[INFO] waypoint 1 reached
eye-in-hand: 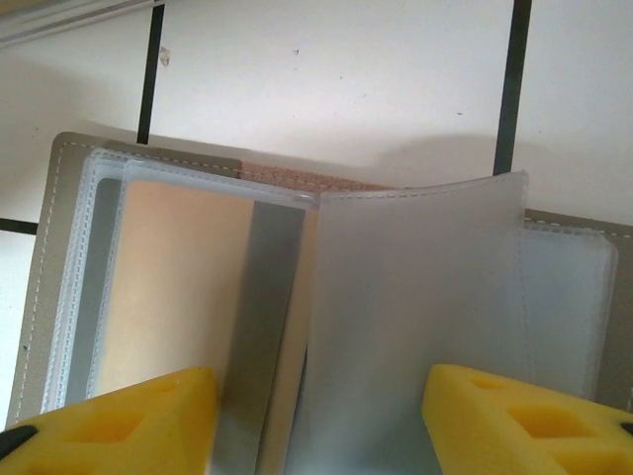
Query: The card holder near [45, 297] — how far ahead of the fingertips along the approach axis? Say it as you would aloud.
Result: One inch
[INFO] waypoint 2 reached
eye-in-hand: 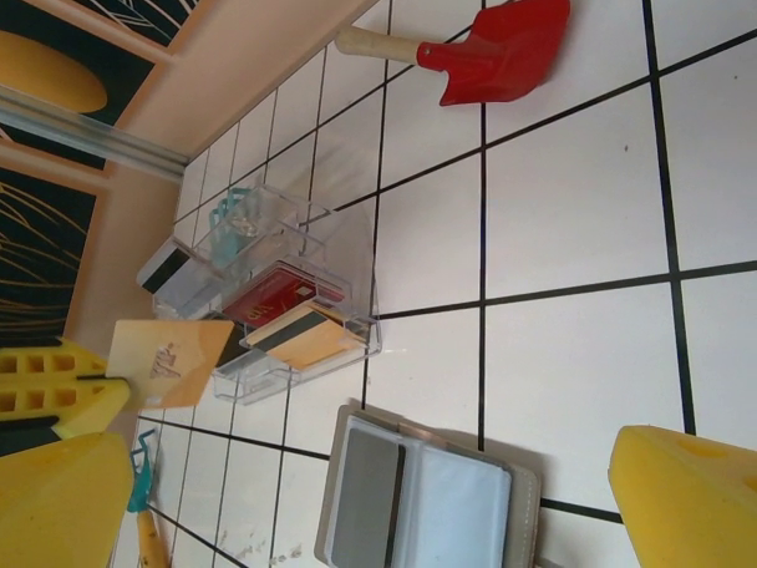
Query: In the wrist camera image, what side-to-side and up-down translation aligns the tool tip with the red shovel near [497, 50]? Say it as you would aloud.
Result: Right three inches, then up two inches
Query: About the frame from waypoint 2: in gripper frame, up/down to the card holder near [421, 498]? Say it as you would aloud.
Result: Down six inches
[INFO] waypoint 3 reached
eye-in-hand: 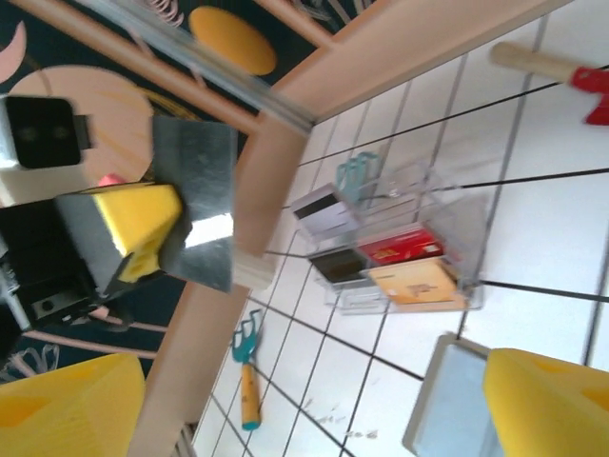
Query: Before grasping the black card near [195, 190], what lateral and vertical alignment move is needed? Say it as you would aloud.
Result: Left two inches, then up zero inches
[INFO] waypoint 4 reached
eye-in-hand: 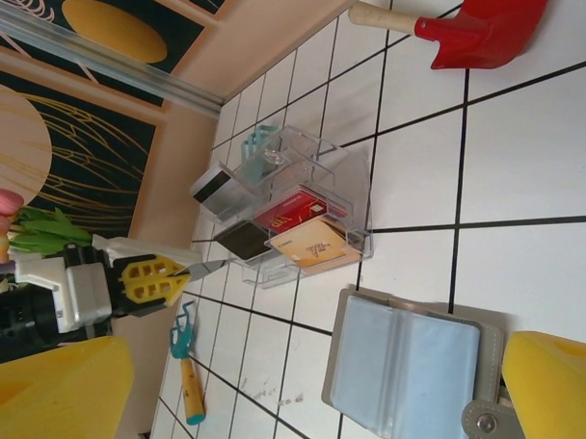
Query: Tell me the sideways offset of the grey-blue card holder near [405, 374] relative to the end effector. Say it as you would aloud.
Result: Right three inches
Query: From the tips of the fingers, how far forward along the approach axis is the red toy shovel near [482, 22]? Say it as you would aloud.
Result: Ten inches
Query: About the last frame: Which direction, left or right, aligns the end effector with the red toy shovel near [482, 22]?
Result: Right
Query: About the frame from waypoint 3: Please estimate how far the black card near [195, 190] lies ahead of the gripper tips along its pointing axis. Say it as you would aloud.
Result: Four inches
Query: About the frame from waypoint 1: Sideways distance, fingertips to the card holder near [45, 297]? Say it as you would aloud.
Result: Left three inches
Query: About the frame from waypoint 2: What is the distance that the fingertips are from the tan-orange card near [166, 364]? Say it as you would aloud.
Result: Seven inches
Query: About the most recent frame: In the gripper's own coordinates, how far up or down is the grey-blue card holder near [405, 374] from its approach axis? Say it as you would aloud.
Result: Down six inches
